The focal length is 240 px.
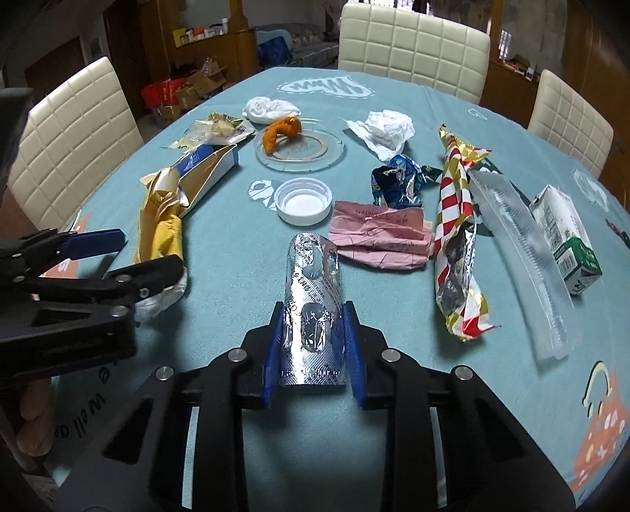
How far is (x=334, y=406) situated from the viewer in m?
0.10

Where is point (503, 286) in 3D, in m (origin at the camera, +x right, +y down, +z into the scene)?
(0.136, 0.024, 0.134)

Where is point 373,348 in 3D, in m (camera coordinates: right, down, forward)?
(0.022, 0.035, 0.082)

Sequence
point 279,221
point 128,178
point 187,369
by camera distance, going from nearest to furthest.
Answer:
point 187,369 < point 279,221 < point 128,178

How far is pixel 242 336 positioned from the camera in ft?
0.40

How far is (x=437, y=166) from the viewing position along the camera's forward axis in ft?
0.69

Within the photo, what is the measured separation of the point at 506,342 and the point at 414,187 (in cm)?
12.5

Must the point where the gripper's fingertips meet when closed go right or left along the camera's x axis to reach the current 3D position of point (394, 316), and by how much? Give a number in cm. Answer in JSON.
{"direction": "right", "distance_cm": 4.3}

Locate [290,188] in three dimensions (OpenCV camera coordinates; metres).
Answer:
(-0.018, -0.048, 0.177)

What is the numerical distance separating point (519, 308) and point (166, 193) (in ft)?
0.89

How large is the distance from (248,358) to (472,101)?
70.9 cm

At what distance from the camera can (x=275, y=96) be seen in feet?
1.06

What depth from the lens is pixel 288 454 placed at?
0.09m

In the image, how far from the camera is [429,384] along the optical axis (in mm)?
65

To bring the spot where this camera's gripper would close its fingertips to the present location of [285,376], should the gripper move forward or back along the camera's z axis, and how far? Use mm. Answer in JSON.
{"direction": "back", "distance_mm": 39}

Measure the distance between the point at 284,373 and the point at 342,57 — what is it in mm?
694

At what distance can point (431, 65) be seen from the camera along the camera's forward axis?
423mm

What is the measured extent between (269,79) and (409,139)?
34.2 centimetres

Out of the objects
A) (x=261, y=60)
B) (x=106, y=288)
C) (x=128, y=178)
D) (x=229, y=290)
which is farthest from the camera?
(x=261, y=60)

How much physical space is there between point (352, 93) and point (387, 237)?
30.9 cm

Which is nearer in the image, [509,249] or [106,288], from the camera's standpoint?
[106,288]

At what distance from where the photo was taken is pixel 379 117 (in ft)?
0.70

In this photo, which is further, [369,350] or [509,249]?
[509,249]

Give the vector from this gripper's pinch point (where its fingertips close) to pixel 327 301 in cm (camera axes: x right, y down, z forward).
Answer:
(0.5, -1.5, -2.2)

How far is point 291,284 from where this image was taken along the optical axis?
0.370 ft

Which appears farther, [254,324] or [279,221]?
[279,221]

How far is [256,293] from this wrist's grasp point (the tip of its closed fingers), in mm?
38
